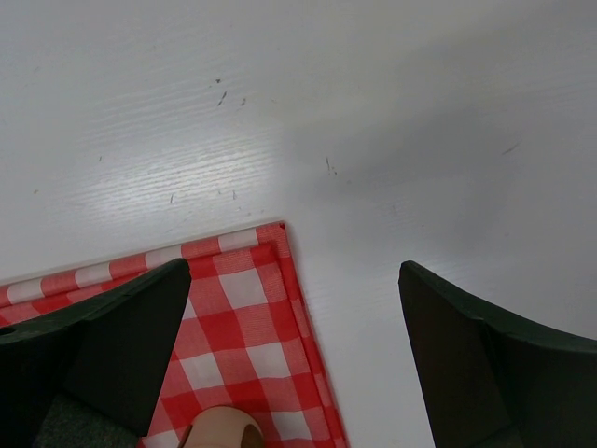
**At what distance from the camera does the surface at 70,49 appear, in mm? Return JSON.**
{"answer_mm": 247}

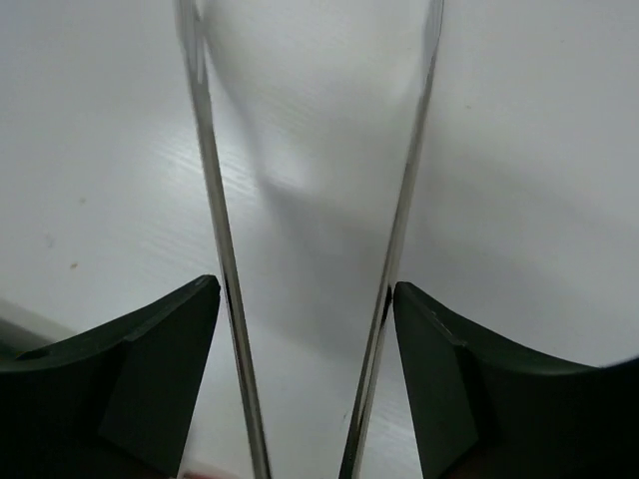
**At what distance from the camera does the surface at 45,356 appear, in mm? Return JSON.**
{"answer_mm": 74}

